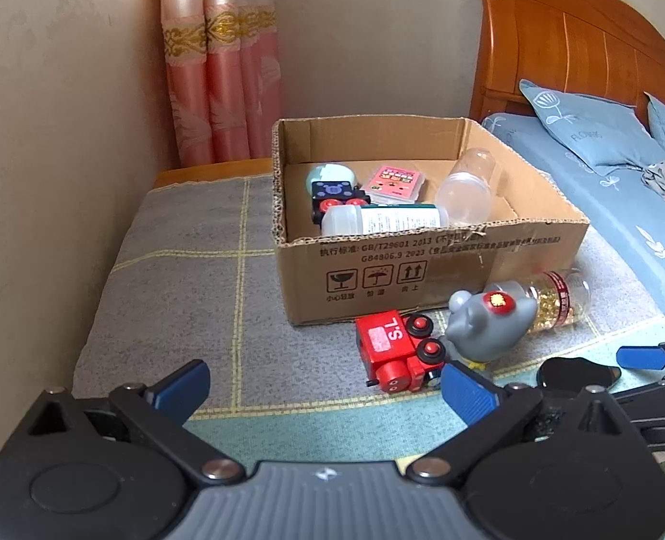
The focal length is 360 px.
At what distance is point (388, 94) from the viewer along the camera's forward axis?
1.198m

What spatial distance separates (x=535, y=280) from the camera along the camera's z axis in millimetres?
244

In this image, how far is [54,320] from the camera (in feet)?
0.746

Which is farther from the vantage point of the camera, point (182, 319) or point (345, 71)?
point (345, 71)

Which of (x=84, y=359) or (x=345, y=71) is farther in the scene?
(x=345, y=71)

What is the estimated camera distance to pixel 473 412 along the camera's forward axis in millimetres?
106

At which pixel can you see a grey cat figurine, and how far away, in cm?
(489, 321), 18.5 cm

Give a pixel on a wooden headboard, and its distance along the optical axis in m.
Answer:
(585, 37), 0.922 m

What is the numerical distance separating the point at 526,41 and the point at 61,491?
142.4cm

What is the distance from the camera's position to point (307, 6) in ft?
3.098

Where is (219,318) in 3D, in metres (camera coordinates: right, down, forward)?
(-0.087, 0.037, 0.265)

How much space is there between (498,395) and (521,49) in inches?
51.96

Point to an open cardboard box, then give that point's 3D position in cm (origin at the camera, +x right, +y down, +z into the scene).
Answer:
(426, 268), at (6.5, -0.1, 24.1)

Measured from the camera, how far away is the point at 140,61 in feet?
1.342

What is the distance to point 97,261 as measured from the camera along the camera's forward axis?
0.317 metres

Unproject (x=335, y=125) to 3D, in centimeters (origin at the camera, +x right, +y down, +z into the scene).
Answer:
(0.4, -17.4, 40.8)

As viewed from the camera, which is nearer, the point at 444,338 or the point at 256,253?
the point at 444,338

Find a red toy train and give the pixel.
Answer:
[397, 352]

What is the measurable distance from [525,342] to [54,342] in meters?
0.382

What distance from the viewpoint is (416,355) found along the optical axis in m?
0.216

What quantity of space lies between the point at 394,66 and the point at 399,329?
1.197 meters
